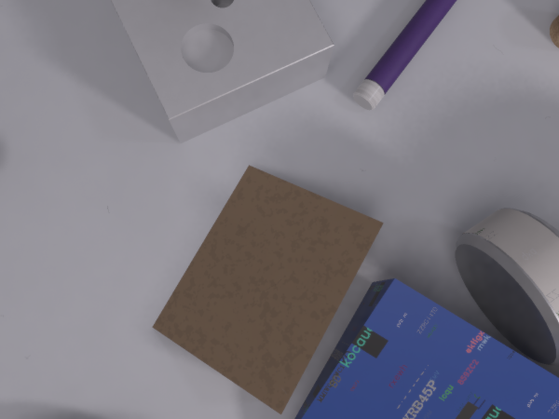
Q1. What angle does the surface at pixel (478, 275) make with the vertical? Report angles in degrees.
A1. 0

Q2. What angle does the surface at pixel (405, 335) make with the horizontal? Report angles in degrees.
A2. 24

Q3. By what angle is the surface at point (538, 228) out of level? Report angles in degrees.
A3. 39

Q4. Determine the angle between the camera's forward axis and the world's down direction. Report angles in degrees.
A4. 9

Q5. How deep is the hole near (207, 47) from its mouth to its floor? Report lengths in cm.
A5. 0.7

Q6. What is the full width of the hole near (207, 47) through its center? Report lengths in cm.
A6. 3.0

